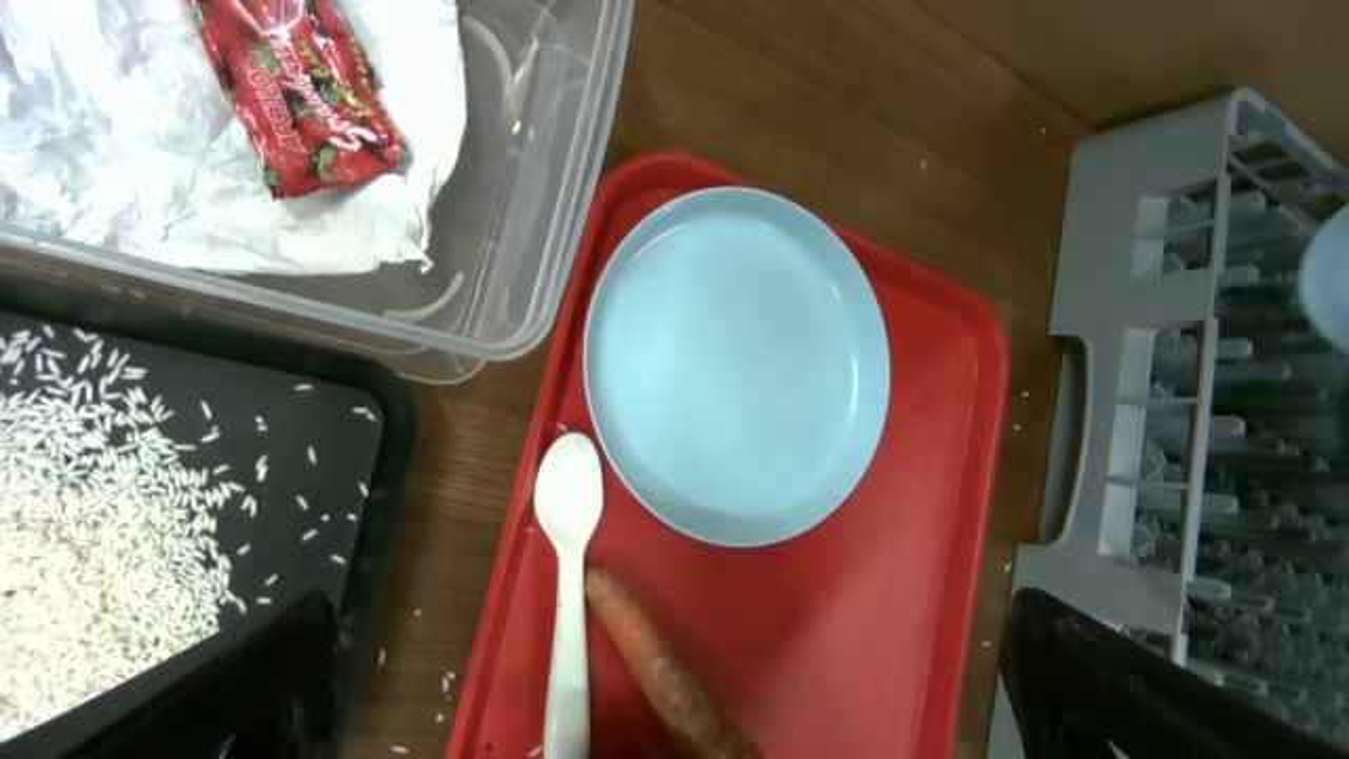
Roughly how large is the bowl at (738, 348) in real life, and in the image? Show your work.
Real size ≈ 18.6 cm
Opposite edges: (736, 188), (736, 545)
Size in the image = 545 − 188 = 357 px
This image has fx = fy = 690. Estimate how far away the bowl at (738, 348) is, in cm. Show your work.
Distance from the camera = focal length × real size / size in the image = 690 × 18.6 / 357 = 35.9 cm
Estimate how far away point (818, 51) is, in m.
0.415
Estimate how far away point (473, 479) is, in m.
0.313
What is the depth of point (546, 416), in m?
0.317
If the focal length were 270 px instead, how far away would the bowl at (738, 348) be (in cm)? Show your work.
Distance from the camera = focal length × real size / size in the image = 270 × 18.6 / 357 = 14.1 cm
